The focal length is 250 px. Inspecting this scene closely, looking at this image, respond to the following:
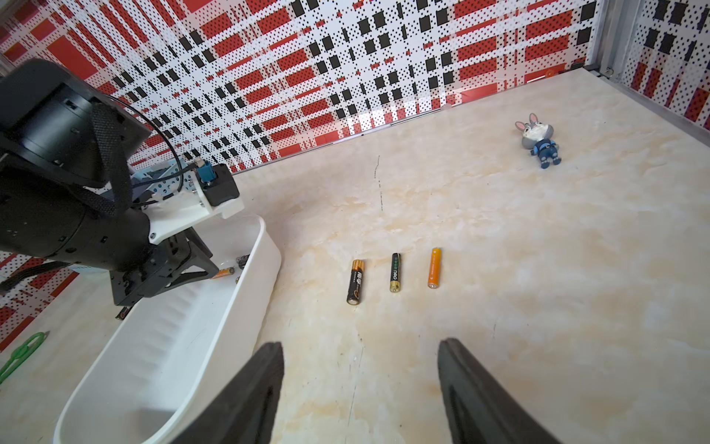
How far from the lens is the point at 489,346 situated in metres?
0.21

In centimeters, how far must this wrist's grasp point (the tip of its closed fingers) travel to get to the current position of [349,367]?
16.2

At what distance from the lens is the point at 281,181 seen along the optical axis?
544mm

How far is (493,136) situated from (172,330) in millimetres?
525

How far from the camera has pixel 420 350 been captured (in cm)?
22.3

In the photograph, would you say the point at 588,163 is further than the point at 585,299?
Yes

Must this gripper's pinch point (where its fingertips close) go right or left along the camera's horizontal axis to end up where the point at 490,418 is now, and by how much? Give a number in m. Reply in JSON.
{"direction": "right", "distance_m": 0.034}

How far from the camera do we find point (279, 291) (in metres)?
0.33

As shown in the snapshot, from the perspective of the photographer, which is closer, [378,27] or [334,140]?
[378,27]

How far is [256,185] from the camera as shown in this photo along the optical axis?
57.6cm

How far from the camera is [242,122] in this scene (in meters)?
0.64

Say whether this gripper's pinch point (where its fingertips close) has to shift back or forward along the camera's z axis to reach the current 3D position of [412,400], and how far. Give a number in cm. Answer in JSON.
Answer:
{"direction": "forward", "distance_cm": 10.5}

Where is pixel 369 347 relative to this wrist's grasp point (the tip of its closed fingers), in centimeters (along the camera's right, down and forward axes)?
(1.1, 6.5, 14.5)

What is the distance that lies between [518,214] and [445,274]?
0.11 m

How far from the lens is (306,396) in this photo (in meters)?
0.23

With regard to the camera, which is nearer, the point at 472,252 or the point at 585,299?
the point at 585,299

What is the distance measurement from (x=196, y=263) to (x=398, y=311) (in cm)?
22.6

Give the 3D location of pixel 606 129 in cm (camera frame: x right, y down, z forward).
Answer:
(31.5, -10.5, 31.3)

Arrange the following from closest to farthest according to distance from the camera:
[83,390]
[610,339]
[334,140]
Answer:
1. [610,339]
2. [83,390]
3. [334,140]

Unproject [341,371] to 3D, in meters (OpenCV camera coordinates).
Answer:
(-0.015, 0.135, 0.235)

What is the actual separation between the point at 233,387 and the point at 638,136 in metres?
0.45

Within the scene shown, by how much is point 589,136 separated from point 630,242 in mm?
160

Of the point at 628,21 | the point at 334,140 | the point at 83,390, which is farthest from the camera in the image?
the point at 334,140

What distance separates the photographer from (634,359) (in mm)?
171

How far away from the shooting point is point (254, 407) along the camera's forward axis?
0.07 meters

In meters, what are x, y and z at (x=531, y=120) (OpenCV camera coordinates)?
(0.236, -0.125, 0.337)

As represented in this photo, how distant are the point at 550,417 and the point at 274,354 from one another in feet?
0.64
